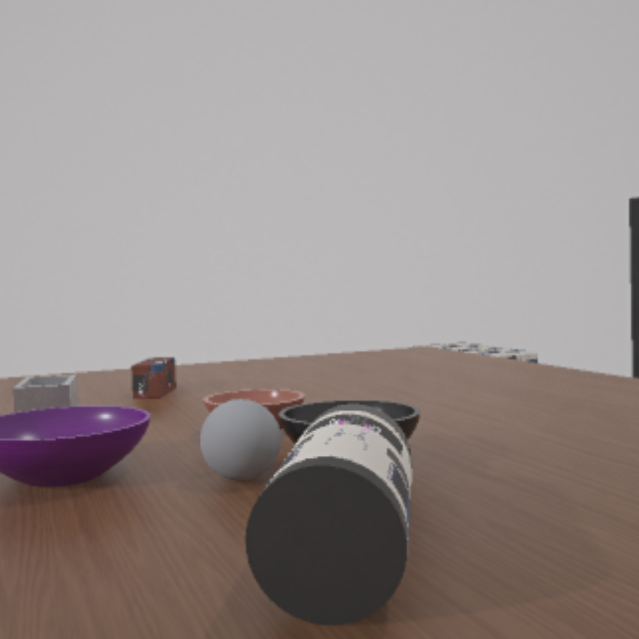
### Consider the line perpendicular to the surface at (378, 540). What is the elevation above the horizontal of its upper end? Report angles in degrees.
0°

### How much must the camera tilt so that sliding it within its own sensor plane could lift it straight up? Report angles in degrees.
4°

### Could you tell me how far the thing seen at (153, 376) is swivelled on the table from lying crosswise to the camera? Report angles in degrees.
87°

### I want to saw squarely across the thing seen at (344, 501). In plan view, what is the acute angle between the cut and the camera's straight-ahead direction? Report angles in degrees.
83°

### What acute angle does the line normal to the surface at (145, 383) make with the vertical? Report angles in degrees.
90°

